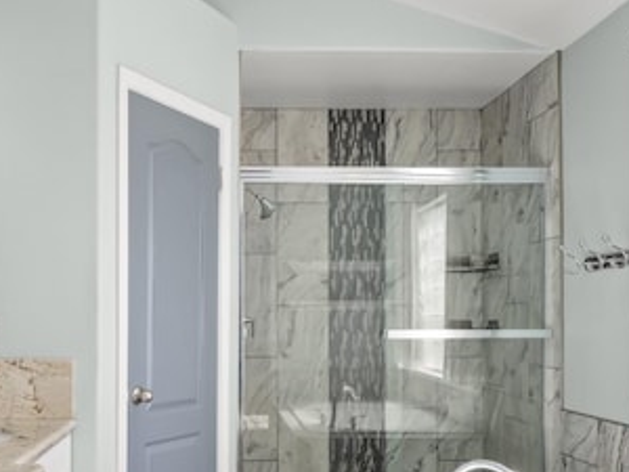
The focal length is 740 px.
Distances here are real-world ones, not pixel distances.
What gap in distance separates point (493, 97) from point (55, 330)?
2719mm

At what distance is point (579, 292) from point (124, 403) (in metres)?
1.93

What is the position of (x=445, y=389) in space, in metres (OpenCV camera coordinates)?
(0.60, 0.72, 3.50)

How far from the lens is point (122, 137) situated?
268cm

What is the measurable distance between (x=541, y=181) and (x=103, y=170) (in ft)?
6.53

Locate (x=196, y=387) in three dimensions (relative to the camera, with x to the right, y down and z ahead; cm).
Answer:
(-49, 62, 296)

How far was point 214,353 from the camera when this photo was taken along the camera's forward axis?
3.08 m

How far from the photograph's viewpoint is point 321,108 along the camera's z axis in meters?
4.29

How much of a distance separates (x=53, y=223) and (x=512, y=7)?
6.89 ft

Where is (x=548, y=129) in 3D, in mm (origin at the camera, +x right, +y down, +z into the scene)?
(1028, -460, 3564)

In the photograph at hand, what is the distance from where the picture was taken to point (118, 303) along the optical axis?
2610 millimetres

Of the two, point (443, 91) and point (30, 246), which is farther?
point (443, 91)

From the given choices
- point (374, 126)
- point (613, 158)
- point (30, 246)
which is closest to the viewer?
point (30, 246)

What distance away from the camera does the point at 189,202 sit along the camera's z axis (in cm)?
300

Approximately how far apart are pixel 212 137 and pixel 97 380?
3.96ft

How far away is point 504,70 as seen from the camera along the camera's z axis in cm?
378

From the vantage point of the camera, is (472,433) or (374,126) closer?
(472,433)

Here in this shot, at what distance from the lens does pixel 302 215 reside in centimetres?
345

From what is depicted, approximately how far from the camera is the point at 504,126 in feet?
13.4

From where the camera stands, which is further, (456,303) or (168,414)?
(456,303)

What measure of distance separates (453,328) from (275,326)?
2.72ft

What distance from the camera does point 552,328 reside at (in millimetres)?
3412

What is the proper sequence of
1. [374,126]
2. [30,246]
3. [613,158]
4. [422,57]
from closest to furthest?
[30,246], [613,158], [422,57], [374,126]
